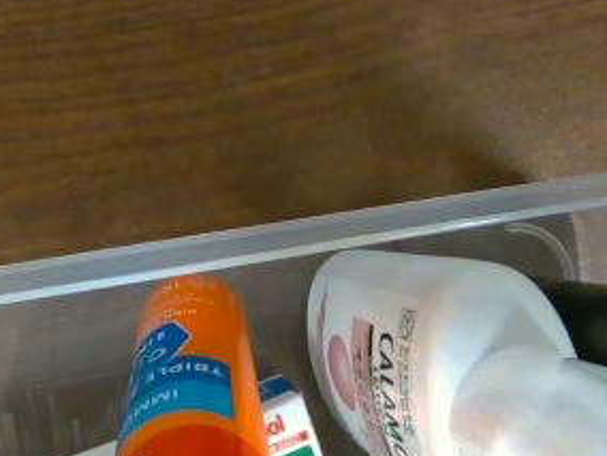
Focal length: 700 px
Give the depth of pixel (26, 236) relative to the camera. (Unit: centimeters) ~20.9 cm
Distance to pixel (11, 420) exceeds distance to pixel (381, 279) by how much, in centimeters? ~3.8 cm
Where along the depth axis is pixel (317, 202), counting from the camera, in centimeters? ~23.4 cm
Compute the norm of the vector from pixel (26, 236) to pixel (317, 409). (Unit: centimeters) ~11.1 cm
